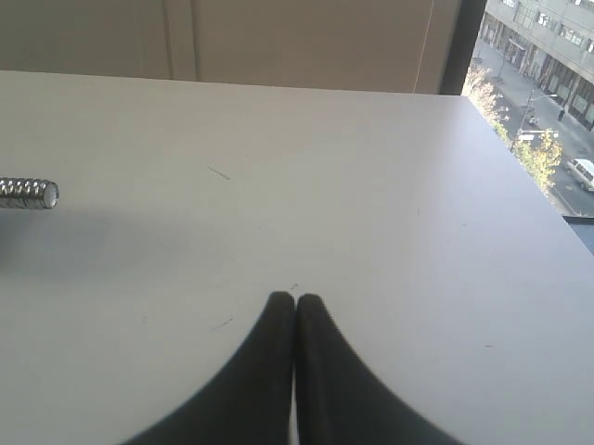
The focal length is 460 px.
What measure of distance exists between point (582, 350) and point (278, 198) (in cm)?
26.9

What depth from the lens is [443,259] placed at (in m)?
0.381

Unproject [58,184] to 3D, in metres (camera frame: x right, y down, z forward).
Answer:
(-0.233, -0.019, 0.454)

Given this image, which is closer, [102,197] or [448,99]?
[102,197]

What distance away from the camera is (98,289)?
0.343 metres

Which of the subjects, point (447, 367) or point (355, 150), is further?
point (355, 150)

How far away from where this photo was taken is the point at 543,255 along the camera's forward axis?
0.388 m

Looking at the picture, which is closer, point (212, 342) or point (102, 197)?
point (212, 342)

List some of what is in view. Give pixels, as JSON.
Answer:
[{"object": "window", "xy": [538, 74]}]

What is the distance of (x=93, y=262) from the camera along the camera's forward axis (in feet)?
1.198

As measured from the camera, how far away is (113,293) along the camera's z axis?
0.340 metres

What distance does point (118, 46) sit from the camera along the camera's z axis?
2.854 ft

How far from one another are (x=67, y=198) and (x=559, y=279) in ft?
1.425

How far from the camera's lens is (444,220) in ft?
1.391

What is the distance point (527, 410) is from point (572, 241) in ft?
0.620

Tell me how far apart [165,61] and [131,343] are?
0.707m

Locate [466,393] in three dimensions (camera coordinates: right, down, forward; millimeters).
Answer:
(104, 117, 283)

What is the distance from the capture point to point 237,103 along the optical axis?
62.1 centimetres
